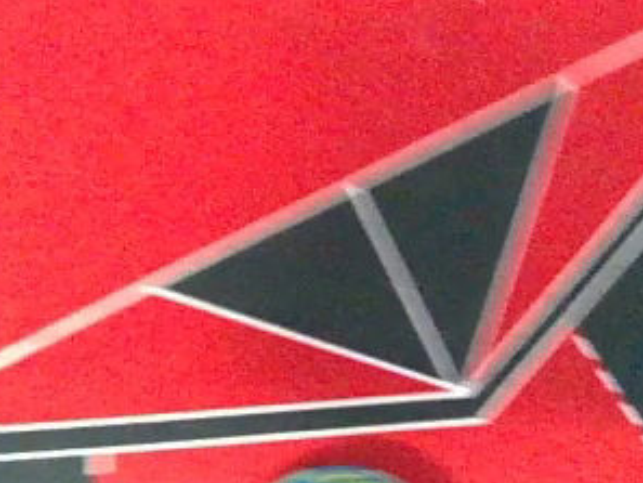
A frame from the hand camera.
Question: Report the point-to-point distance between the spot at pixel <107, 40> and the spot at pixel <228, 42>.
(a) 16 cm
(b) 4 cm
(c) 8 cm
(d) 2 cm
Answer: (d)

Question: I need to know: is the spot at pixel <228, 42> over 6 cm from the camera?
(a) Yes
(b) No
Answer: (a)

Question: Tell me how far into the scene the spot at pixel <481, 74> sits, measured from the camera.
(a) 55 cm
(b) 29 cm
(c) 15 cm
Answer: (c)

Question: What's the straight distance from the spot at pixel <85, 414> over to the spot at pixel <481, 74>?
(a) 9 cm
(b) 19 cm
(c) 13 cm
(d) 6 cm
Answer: (a)

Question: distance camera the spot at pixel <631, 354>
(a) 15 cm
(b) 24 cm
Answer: (a)

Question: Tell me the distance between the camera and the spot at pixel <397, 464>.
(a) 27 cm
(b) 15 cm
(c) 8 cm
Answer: (b)

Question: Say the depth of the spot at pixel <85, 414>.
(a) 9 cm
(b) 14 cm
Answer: (b)

